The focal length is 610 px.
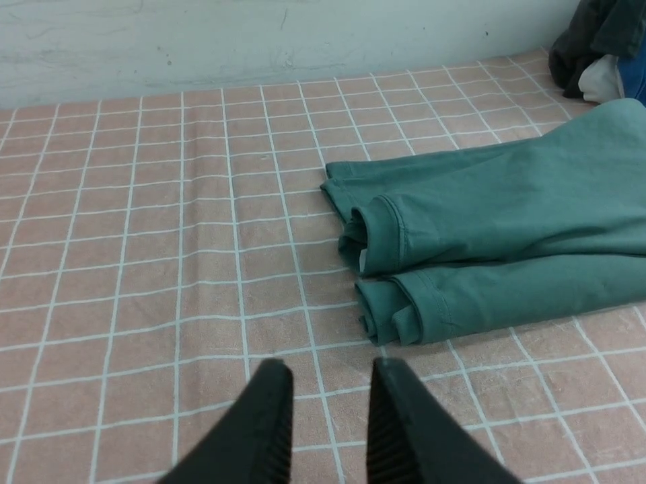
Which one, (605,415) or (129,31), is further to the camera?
(129,31)

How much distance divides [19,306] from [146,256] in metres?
0.102

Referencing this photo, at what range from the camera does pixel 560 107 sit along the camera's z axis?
2.279 feet

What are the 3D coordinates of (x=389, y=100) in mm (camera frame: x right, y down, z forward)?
(78, -166, 716)

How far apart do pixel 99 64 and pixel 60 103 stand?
0.069 meters

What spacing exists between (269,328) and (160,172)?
246 millimetres

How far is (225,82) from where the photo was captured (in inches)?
29.77

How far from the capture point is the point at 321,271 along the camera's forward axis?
490 mm

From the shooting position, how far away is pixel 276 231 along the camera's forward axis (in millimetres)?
531

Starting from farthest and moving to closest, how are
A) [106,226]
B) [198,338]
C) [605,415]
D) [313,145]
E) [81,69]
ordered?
[81,69] > [313,145] > [106,226] > [198,338] > [605,415]

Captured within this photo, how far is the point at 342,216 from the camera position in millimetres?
537

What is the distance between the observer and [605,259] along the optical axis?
0.451 m

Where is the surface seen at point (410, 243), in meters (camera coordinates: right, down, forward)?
(0.065, 0.001, 0.447)

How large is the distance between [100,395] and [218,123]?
372 mm

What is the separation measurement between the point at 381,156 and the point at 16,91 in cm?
43.7

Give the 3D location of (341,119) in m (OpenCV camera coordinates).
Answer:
(0.021, -0.138, 0.684)

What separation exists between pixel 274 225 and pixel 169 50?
0.310 meters

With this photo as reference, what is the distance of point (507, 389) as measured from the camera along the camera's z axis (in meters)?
0.397

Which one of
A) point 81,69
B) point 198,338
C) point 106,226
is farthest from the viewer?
point 81,69

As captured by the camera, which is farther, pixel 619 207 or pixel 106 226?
pixel 106 226

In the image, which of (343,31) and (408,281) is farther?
(343,31)

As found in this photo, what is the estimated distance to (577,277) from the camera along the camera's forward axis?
439 mm

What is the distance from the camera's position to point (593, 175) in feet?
1.714
